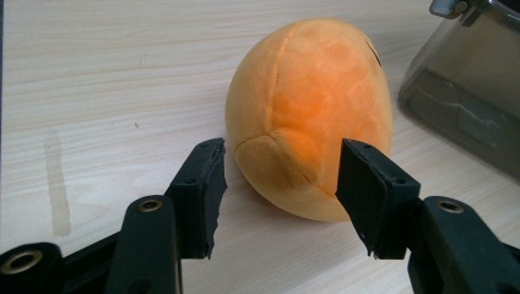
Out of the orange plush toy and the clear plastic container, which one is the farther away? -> The clear plastic container
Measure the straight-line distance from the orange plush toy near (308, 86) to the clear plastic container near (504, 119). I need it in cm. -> 35.3cm
